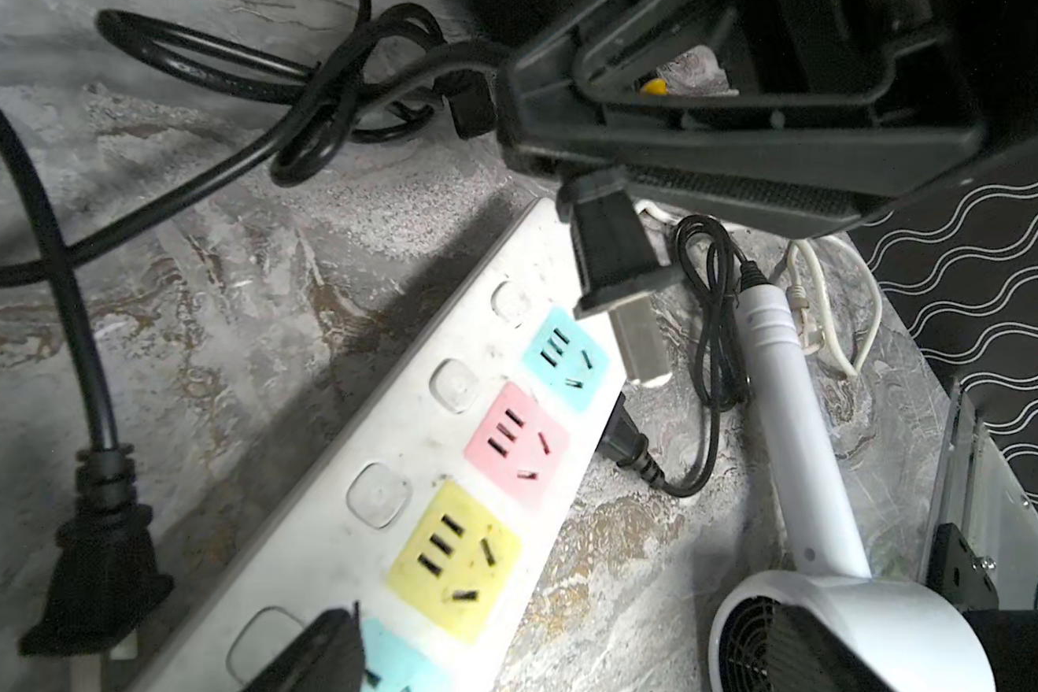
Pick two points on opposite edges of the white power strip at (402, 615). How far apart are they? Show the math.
Actual span ≈ 7.7 cm
Edges: (276, 511), (490, 688)
Span in the image = √((490 - 276)² + (688 - 511)²) = 278 px
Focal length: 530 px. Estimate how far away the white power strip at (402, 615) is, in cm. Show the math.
Depth = focal length · actual span / span in the image = 530 · 7.7 / 278 = 14.7 cm
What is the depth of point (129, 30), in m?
0.17
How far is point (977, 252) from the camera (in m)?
0.52
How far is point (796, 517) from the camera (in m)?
0.27
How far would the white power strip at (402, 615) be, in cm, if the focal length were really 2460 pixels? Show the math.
Depth = focal length · actual span / span in the image = 2460 · 7.7 / 278 = 68.1 cm
